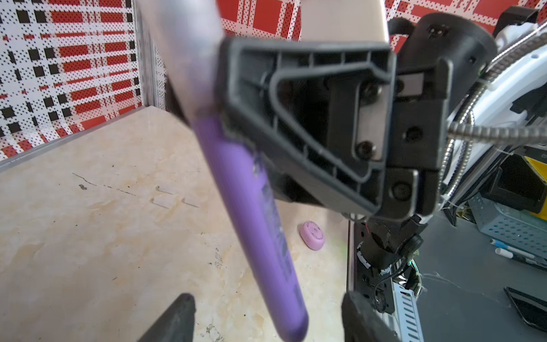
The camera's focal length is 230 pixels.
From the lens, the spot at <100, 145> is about 567 mm away.
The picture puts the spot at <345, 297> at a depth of 94 mm.
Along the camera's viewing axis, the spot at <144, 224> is 427 mm out.
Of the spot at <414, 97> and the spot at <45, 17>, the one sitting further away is the spot at <45, 17>.
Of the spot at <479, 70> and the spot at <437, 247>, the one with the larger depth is the spot at <437, 247>.
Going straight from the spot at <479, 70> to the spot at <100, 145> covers 700 mm.
